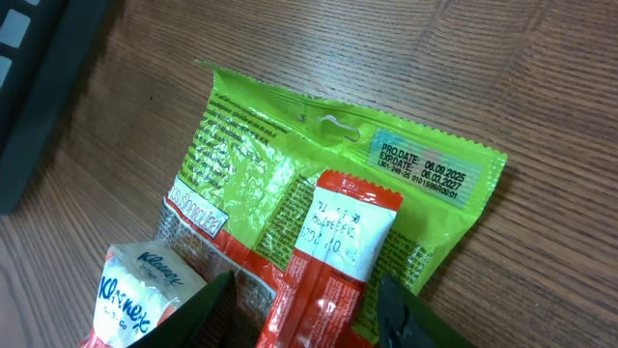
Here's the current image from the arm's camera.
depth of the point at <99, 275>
Roughly 8.6 inches.
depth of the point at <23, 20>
Roughly 9.4 inches.
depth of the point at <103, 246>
Roughly 8.7 inches.
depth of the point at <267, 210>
Roughly 5.3 inches.
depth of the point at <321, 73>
Roughly 6.3 inches.
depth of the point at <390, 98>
Roughly 5.5 inches.
